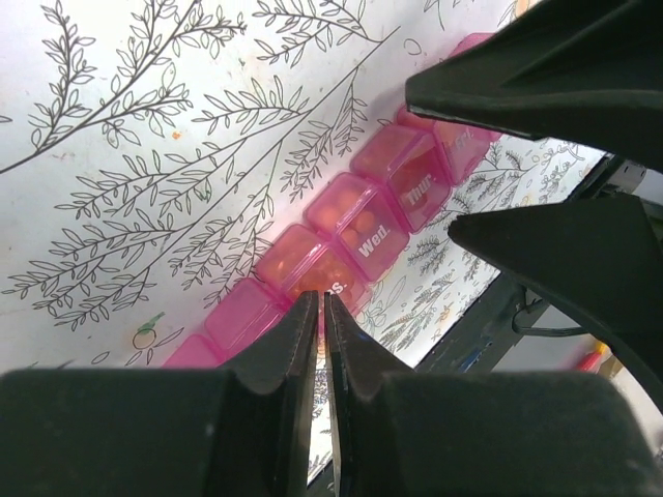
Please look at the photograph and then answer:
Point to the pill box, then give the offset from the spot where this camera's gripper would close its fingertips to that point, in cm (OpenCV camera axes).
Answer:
(357, 223), offset (1.4, -2.9, 0.4)

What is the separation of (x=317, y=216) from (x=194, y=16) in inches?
3.01

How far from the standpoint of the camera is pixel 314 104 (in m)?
0.144

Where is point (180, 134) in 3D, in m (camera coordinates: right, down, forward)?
(-0.042, -0.035, 0.121)

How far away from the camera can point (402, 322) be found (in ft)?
0.812

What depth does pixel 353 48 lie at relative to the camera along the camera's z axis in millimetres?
144

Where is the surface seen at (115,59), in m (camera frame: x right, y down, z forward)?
(-0.053, -0.049, 0.103)

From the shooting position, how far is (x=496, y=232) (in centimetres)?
18.4

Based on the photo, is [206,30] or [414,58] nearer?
[206,30]

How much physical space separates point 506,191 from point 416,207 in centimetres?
12.2

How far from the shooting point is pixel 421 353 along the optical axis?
0.922ft

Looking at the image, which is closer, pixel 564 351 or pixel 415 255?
pixel 415 255

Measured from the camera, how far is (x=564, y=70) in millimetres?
105

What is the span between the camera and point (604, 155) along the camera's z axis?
341 millimetres

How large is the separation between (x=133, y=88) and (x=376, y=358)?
0.093 m

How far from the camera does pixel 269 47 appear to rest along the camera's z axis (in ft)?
0.412

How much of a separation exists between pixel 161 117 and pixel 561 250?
158 millimetres

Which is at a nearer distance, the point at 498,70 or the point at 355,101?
the point at 498,70
